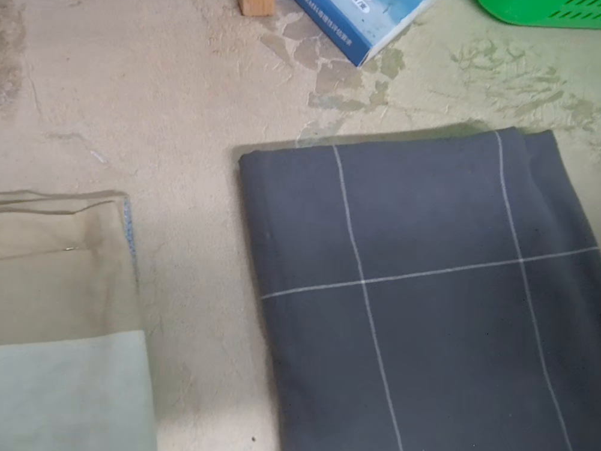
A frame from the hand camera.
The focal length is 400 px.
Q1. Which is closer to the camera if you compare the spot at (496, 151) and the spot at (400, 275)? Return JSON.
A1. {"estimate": "spot at (400, 275)"}

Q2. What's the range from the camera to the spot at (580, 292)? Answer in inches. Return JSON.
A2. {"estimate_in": 10.2}

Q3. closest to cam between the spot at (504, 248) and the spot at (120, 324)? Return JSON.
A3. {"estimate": "spot at (120, 324)"}

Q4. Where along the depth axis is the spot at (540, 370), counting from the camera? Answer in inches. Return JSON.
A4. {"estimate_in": 9.3}

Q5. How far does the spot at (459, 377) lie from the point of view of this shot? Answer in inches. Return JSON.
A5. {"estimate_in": 8.6}

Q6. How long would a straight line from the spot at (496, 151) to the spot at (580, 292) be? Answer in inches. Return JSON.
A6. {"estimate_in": 3.3}

